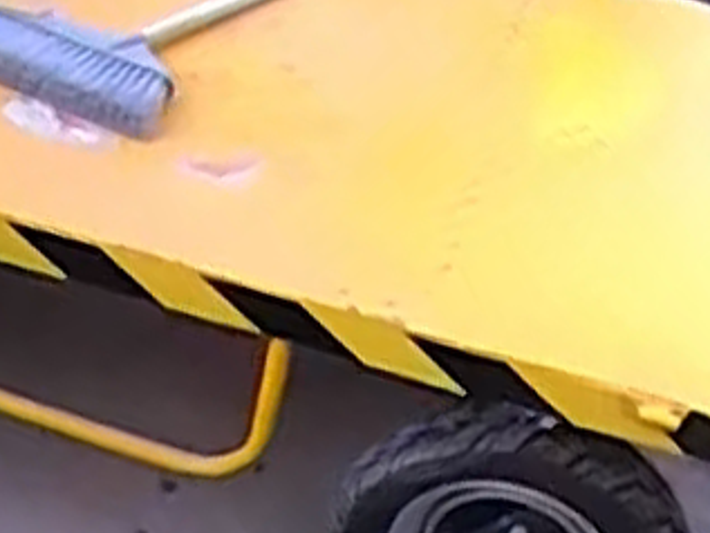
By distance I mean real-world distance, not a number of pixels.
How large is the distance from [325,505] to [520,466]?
0.867 ft

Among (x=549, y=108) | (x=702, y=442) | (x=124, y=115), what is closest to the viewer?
(x=702, y=442)

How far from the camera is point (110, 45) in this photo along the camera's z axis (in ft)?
4.518

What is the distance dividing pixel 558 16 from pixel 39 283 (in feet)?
2.315

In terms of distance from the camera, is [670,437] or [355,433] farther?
[355,433]

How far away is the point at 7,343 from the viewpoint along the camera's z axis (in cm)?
134.9

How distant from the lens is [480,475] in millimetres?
1285

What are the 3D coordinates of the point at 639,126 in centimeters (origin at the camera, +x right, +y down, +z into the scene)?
(30.0, -14.8, 155.3)

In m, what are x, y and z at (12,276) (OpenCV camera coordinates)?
(-0.302, 0.009, 1.290)

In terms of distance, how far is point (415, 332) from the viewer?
1.232m

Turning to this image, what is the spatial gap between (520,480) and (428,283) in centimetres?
18.8

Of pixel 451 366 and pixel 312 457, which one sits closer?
pixel 451 366

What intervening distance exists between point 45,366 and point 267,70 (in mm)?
379

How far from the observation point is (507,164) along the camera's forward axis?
1.461 meters

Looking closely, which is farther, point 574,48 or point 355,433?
point 574,48

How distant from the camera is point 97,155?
1359 mm

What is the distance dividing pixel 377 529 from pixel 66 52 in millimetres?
519

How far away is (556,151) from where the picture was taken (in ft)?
4.925

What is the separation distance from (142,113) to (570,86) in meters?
0.473

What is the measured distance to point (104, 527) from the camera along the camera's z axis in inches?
57.03

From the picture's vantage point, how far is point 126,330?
51.37 inches

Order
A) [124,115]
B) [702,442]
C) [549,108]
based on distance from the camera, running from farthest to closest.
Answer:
[549,108] > [124,115] > [702,442]

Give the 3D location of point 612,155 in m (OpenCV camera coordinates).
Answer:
(0.263, -0.113, 1.504)
